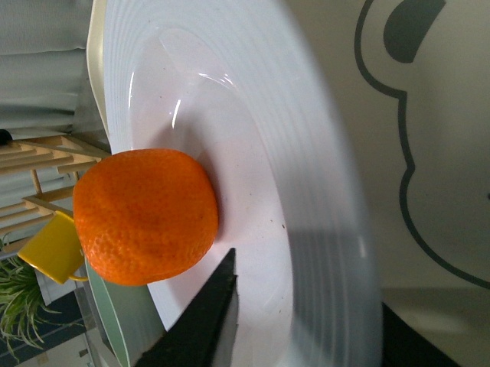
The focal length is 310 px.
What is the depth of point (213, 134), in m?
0.149
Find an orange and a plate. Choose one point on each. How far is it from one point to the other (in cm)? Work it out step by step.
Orange: pixel (145, 208), depth ≈ 12.8 cm
Plate: pixel (213, 80), depth ≈ 13.3 cm
Gap across the image ≈ 6.2 cm
Depth gap = 13.3 - 12.8 = 0.5 cm
Total distance = √(gap across the image² + depth gap²) = √(6.2² + 0.5²) = 6.2 cm
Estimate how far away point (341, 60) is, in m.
0.086
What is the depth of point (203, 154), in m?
0.161
